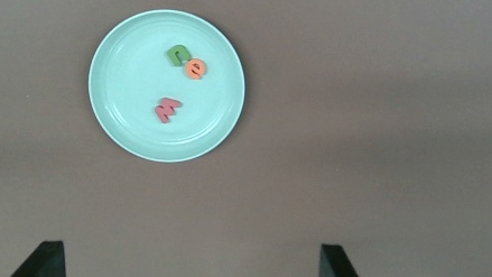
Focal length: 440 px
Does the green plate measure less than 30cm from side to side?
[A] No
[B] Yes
[B]
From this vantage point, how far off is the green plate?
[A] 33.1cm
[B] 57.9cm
[B]
